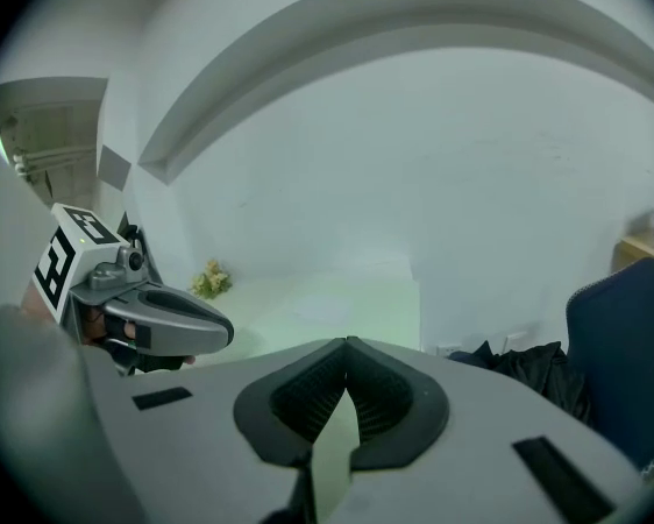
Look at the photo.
Could you work out the distance between the surface at (307,270) and the surface at (500,176)?
[A] 153 millimetres
[B] 639 millimetres
[C] 313 millimetres
-> B
I need the actual distance from the surface at (378,203) to the surface at (301,263), not the on-screen one.
[A] 184 millimetres
[B] 105 millimetres
[C] 565 millimetres
[D] 322 millimetres
-> D
Between the surface at (463,198) and the surface at (348,172), what's the distance?
[A] 146 millimetres
[B] 311 millimetres
-> B
What depth does the camera see the surface at (307,270) at?
[A] 2757 millimetres
[B] 5872 millimetres
[C] 607 millimetres
[D] 1294 millimetres
-> C
